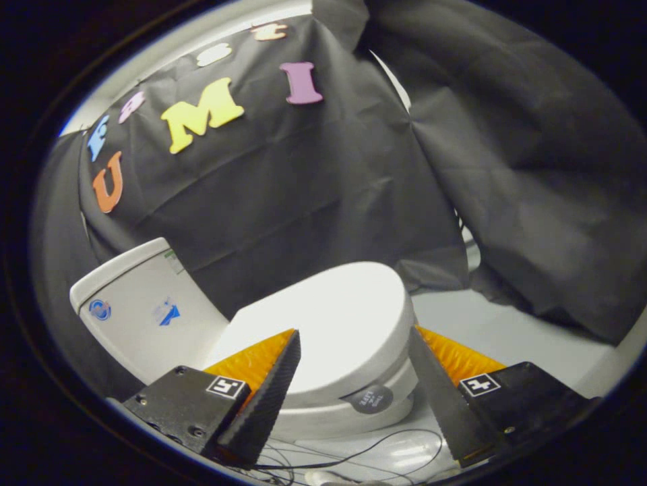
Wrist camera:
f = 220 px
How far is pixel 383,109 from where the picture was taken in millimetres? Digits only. 753
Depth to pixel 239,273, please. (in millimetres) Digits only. 1049
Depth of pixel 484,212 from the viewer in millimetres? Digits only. 520
